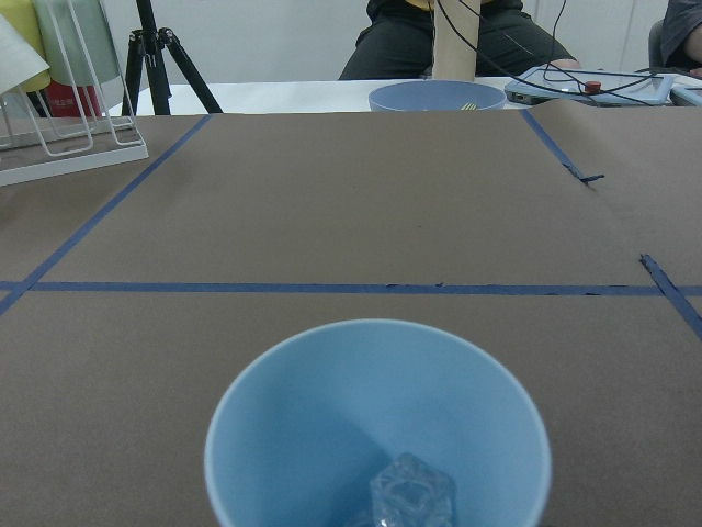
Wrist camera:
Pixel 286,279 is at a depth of 328 millimetres.
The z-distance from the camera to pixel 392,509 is 154 millimetres.
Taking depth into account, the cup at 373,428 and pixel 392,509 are 24 millimetres apart.
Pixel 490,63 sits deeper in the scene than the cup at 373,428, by 1109 millimetres.
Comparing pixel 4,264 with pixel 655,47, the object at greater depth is pixel 655,47.
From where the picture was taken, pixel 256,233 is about 384 millimetres away.
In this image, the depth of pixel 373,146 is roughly 541 millimetres.
